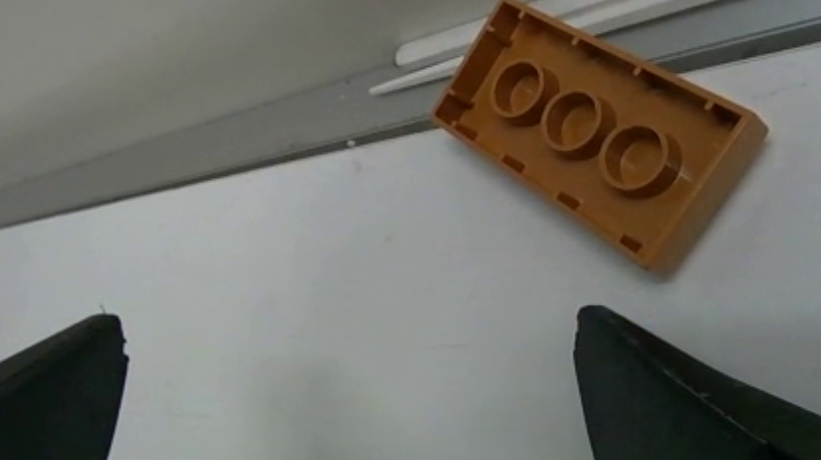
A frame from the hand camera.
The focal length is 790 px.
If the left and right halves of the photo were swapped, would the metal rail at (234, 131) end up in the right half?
Yes.
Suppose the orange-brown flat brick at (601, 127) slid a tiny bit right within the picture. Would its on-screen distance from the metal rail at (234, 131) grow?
Yes.
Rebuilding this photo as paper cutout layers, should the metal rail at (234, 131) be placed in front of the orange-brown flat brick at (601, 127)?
No.
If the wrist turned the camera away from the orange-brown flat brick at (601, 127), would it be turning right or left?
Left.
